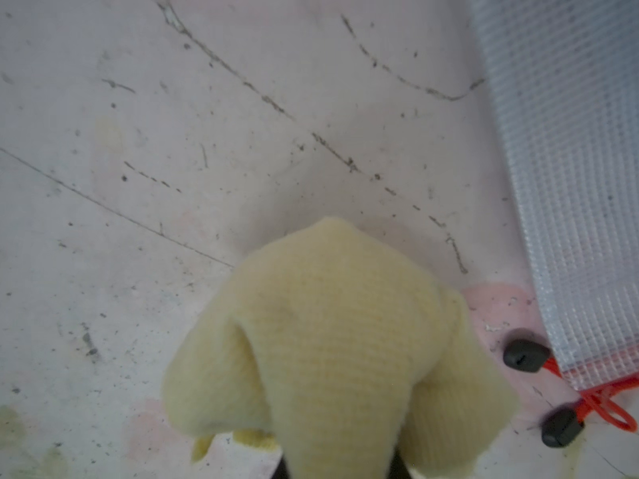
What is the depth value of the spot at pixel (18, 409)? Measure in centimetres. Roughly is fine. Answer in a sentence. The camera is separated from the spot at pixel (18, 409) by 15 centimetres.
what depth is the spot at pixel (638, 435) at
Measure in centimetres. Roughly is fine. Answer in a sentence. From the lens, the spot at pixel (638, 435) is about 14 centimetres away.
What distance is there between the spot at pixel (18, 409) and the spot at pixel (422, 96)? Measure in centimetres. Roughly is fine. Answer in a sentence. The actual distance between the spot at pixel (18, 409) and the spot at pixel (422, 96) is close to 24 centimetres.
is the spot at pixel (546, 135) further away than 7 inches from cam No.
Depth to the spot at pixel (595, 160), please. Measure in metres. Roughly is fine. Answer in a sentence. From the viewpoint of this photo, the spot at pixel (595, 160) is 0.09 metres away.
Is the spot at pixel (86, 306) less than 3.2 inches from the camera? No.
